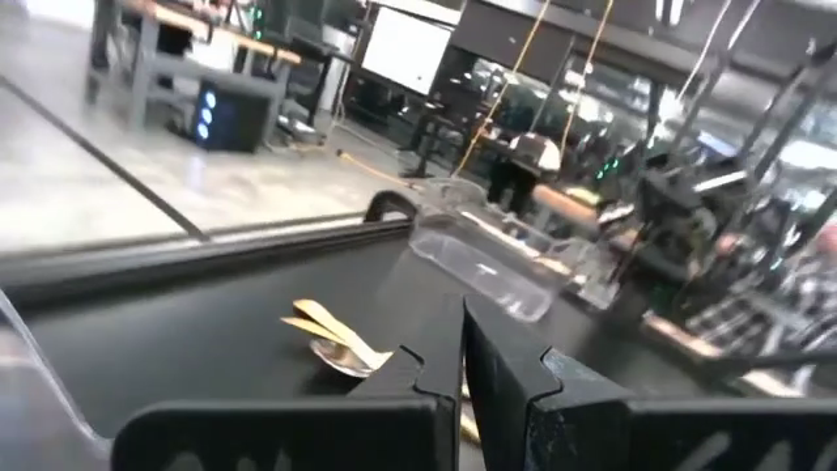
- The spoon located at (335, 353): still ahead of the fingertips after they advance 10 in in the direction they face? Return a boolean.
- False
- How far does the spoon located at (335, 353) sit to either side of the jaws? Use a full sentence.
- Compared with the fingertips, the spoon located at (335, 353) sits off to the side by 3.3 in left.
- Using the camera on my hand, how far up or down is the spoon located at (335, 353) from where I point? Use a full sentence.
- From the hand camera's perspective, the spoon located at (335, 353) is offset from the gripper centerline by 6.2 in down.
